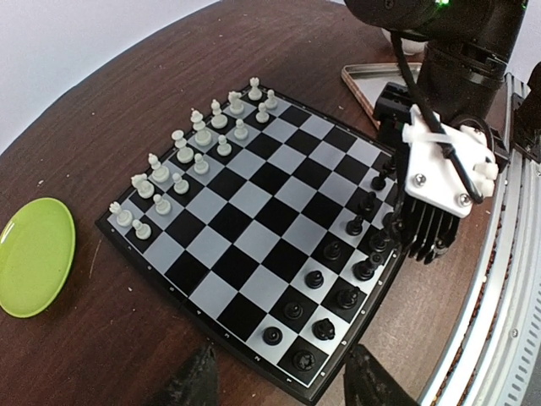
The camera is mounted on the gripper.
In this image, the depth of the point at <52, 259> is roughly 10 inches.
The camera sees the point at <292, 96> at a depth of 15 inches.
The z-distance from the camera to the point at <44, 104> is 16 inches.
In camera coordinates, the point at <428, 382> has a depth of 8 inches.
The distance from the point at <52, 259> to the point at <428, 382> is 16 inches.
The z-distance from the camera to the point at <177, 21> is 21 inches.
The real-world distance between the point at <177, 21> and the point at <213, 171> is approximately 19 inches.
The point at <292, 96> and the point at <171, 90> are 7 inches apart.
